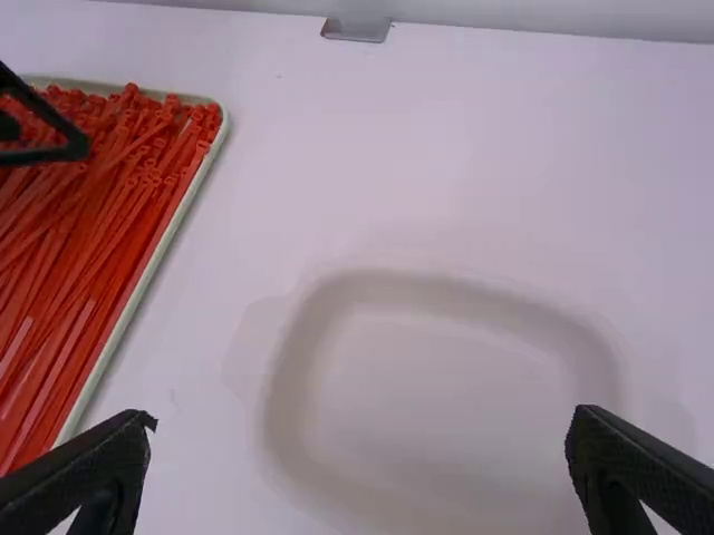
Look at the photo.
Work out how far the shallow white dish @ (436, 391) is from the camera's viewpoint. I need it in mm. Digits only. 261
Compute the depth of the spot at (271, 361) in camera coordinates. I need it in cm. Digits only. 24.3
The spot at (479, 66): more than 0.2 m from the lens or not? Yes
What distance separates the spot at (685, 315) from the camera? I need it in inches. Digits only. 10.4
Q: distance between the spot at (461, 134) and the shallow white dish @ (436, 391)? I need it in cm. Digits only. 20.3
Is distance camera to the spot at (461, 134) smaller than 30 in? Yes
